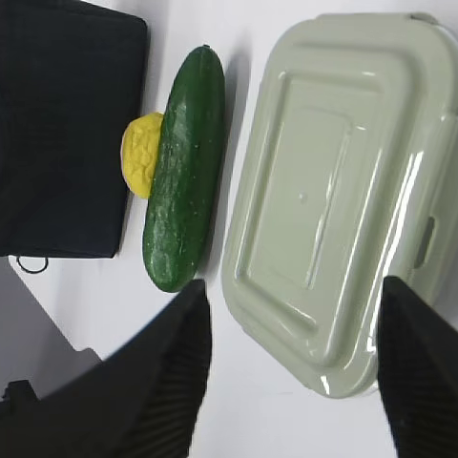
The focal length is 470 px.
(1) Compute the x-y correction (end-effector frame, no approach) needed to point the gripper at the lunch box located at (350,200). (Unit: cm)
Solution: right by 2.2 cm; up by 0.8 cm
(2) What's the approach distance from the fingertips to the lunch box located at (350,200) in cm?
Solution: 5.2 cm
